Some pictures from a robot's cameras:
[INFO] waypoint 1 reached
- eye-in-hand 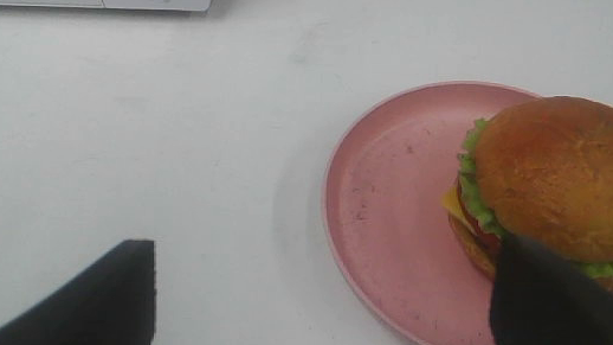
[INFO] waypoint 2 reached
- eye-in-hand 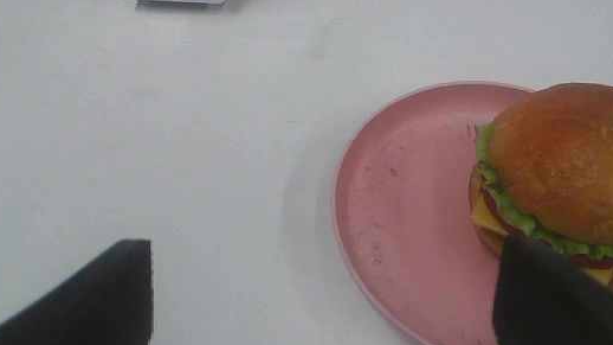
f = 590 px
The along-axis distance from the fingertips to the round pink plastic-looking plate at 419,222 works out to two hundred forty millimetres.
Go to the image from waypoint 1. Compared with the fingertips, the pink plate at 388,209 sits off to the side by fifty millimetres right.
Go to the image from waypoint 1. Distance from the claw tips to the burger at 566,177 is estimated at two hundred twenty-two millimetres.
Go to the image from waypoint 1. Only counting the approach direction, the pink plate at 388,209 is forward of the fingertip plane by two hundred fifty-six millimetres.
